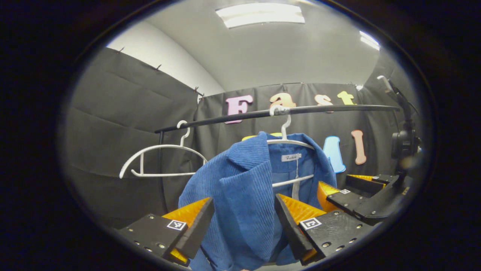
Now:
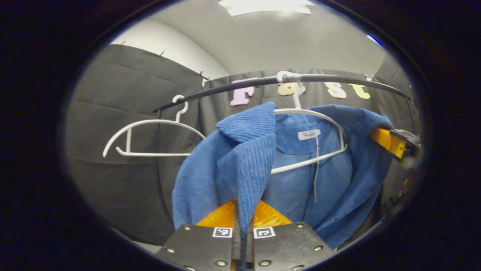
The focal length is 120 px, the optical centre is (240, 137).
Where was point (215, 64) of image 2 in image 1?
[210, 78]
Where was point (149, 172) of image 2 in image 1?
[148, 186]
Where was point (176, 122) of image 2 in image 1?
[181, 146]
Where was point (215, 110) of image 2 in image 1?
[210, 129]
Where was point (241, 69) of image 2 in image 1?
[234, 85]
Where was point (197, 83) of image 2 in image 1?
[192, 100]
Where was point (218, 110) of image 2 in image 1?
[213, 128]
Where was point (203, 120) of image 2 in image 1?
[199, 138]
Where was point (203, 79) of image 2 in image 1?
[198, 95]
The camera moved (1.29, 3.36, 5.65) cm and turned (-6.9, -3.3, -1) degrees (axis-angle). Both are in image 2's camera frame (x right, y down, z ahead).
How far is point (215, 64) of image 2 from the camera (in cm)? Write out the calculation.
Same point in image 1: (210, 78)
Lens distortion: too large to triangulate
Depth ≈ 204.6 cm
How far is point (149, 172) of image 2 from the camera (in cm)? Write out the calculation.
Same point in image 1: (148, 186)
Lens distortion: too large to triangulate
Depth ≈ 68.5 cm
